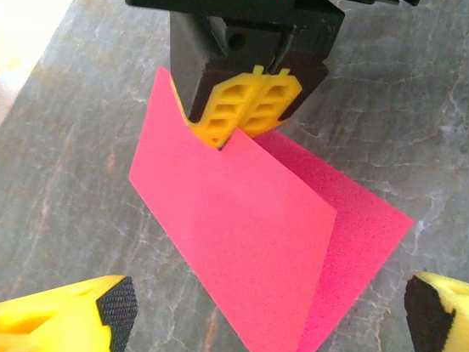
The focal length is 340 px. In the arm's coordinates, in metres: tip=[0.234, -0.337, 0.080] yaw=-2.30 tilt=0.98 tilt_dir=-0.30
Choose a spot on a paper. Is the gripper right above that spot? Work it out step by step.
Paper: at (254, 212)
Where the gripper would land: (346, 297)
Gap right in the picture ≈ -0.024 m
Gap up in the picture ≈ 0.035 m
Picture right, in the arm's axes = (cos(yaw), sin(yaw)) = (cos(-2.30), sin(-2.30)) = (-0.666, -0.746)
Picture up, in the arm's axes = (-sin(yaw), cos(yaw)) = (0.746, -0.666)
Move = gap right · picture right + gap up · picture up = -0.024 · (-0.666, -0.746) + 0.035 · (0.746, -0.666) = (0.042, -0.005) m
Target = tip + move = (0.234, -0.337) + (0.042, -0.005) = (0.276, -0.342) m
Distance to move = √(0.042² + (-0.005)²) = 0.042 m
Lined up (within 0.02 m)? 0.042 ≥ 0.02, so no
